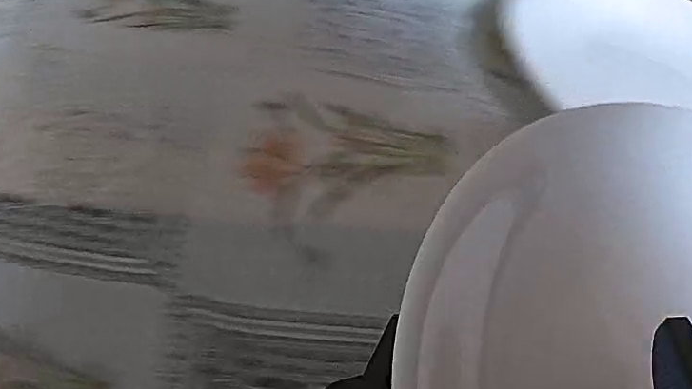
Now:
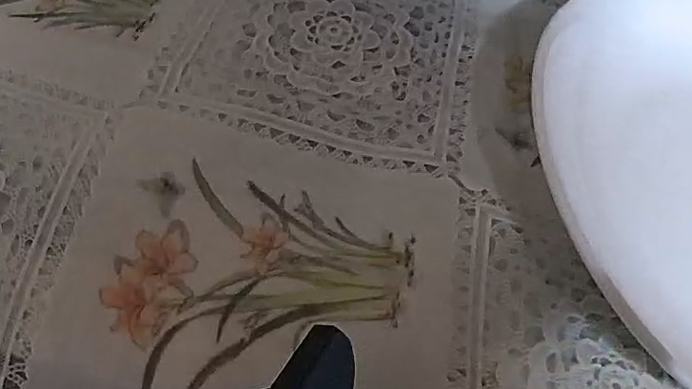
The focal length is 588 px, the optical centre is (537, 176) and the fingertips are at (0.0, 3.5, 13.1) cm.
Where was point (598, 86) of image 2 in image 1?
[554, 36]
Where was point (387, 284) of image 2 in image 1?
[434, 153]
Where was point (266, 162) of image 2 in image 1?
[340, 91]
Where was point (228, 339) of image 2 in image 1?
[332, 186]
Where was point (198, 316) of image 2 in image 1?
[309, 176]
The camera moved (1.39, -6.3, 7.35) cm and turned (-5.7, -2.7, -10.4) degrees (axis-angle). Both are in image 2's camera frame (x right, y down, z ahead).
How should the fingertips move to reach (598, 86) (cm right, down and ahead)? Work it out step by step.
Same point in image 1: (554, 36)
Lens distortion: small
Without the rotation = (554, 36) rotated by (5.7, 2.7, 10.4) degrees = (614, -20)
Disparity in y = -20 - 86 = -106 px
Pixels from centre = -20 - 176 = -196 px
Depth = (focal length * move down - pixels from centre * move ahead) / disparity = (588 * (-6.3) - (-196) * 7.35) / (-106) = (-3704.4 - (-1440.6)) / (-106) = -2263.8 / (-106) = 21.4 cm
Right of the camera = (x - centre x) * depth / focal length = (598 - 537) * 21.4 / 588 = 2.2 cm
Down from the camera = (y - centre y) * depth / focal length = (86 - 176) * 21.4 / 588 = -3.3 cm
Offset = (right, down, depth) - fingertips = (2.2, -3.3, 21.4) - (0.0, 3.5, 13.1) = (2.2, -6.8, 8.3) cm
Is that point where the fingertips would close? no
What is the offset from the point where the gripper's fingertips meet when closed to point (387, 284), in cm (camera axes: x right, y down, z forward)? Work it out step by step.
Same point in image 1: (434, 153)
Lens distortion: small
Without the rotation = (434, 153) rotated by (5.7, 2.7, 10.4) degrees = (472, 79)
Disparity in y = 79 - 284 = -205 px
Pixels from centre = 79 - 176 = -97 px
Depth = (focal length * move down - pixels from centre * move ahead) / disparity = (588 * (-6.3) - (-97) * 7.35) / (-205) = (-3704.4 - (-712.95)) / (-205) = -2991.45 / (-205) = 14.6 cm
Right of the camera = (x - centre x) * depth / focal length = (387 - 537) * 14.6 / 588 = -3.7 cm
Down from the camera = (y - centre y) * depth / focal length = (284 - 176) * 14.6 / 588 = 2.7 cm
Offset = (right, down, depth) - fingertips = (-3.7, 2.7, 14.6) - (0.0, 3.5, 13.1) = (-3.7, -0.8, 1.5) cm
Is that point where the fingertips would close? no
